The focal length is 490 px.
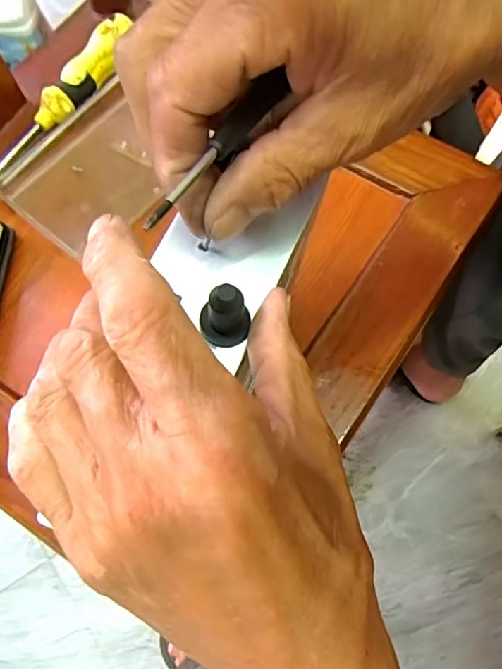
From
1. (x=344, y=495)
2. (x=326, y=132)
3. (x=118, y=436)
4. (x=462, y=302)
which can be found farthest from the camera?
(x=462, y=302)

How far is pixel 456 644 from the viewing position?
61.1 cm

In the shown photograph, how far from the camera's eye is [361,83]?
0.169 m

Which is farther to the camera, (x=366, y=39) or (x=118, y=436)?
(x=366, y=39)

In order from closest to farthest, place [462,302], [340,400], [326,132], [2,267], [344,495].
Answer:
[344,495]
[326,132]
[340,400]
[2,267]
[462,302]

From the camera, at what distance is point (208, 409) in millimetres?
121

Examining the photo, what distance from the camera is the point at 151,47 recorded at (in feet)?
0.581

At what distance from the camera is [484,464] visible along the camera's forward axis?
2.354ft

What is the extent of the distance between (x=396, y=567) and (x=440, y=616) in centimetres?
9.2

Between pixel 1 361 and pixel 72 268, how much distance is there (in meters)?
0.088

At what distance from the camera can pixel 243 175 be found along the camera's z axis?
0.599ft

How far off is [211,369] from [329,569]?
0.069m

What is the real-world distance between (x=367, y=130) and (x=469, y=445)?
684 mm

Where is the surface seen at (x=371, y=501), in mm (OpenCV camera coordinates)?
(191, 263, 702)

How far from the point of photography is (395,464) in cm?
72.2

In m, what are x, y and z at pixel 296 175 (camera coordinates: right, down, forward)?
(0.018, -0.053, 0.184)

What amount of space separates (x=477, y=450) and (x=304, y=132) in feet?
2.288

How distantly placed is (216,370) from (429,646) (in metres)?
0.706

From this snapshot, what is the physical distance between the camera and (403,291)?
37.6 centimetres

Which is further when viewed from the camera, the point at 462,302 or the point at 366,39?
the point at 462,302

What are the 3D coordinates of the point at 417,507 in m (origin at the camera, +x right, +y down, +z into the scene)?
(0.260, 0.272, 0.696)

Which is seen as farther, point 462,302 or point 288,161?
point 462,302

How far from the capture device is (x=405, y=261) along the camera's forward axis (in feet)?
1.266
